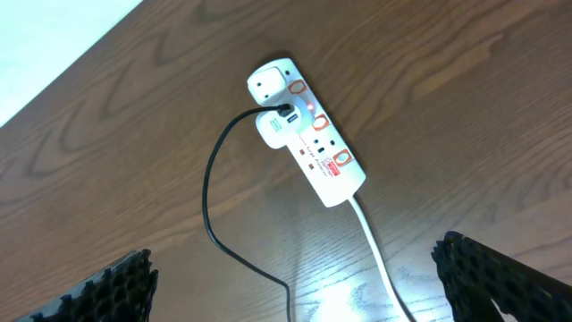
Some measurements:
Q1. What's nearer the camera in this picture, the spot at (569,190) or the spot at (77,219)?
A1. spot at (569,190)

